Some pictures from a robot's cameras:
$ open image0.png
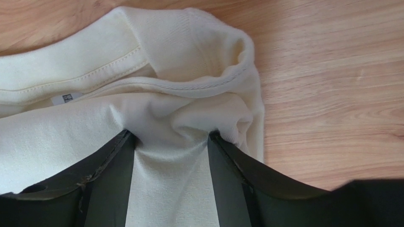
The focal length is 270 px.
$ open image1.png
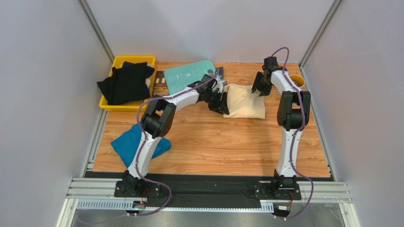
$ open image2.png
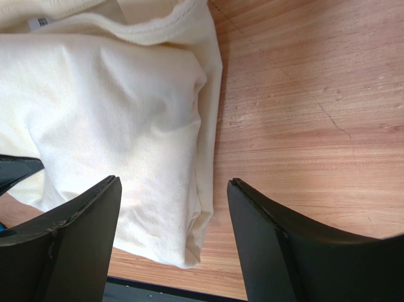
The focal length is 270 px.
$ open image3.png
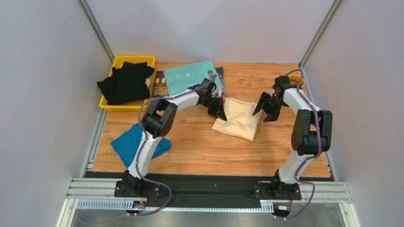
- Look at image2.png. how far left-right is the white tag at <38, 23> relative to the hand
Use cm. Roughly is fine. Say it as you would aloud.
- eight centimetres to the left
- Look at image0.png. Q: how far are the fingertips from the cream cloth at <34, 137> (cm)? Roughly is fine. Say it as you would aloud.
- eight centimetres
